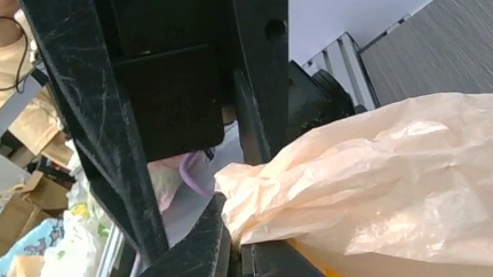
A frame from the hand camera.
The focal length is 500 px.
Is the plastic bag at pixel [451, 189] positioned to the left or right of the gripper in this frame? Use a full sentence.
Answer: Relative to my fingers, the plastic bag at pixel [451, 189] is on my right.
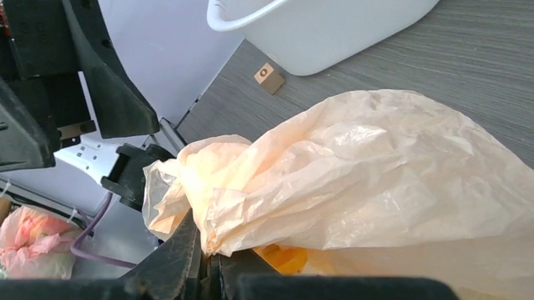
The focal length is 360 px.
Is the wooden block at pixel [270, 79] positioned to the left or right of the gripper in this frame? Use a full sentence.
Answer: Relative to my fingers, the wooden block at pixel [270, 79] is on my right.
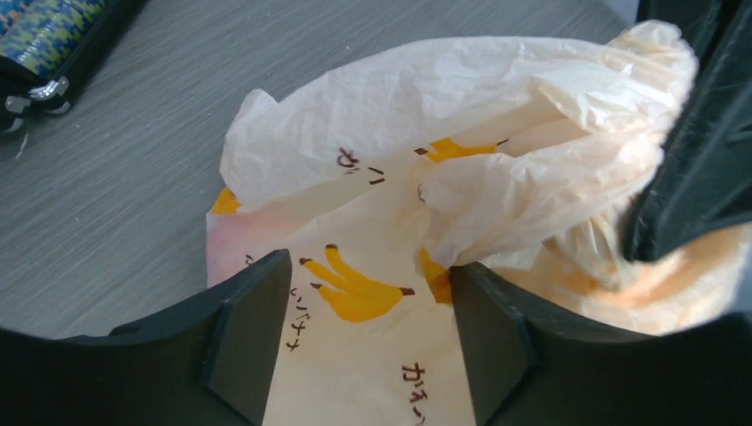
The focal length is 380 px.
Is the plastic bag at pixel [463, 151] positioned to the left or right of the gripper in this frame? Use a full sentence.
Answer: Relative to my fingers, the plastic bag at pixel [463, 151] is on my right.
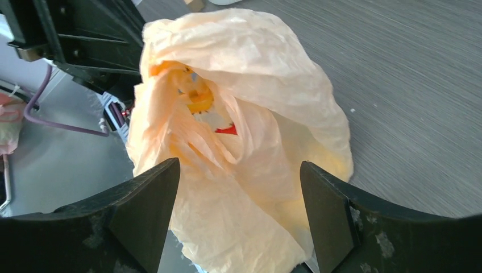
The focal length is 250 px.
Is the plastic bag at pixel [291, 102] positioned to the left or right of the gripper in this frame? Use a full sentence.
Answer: Relative to my fingers, the plastic bag at pixel [291, 102] is on my right.
